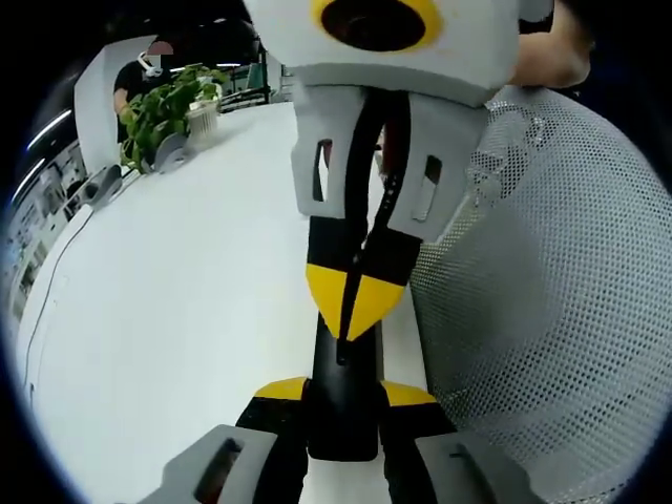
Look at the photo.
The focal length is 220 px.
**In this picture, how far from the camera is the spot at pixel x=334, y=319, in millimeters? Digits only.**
116

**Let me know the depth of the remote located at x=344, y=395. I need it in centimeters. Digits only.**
10.9

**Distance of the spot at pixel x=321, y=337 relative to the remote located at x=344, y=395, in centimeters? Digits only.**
3.9

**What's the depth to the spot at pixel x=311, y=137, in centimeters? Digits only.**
7.9

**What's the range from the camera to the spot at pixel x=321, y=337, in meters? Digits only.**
0.132

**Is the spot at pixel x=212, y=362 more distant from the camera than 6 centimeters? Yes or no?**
yes

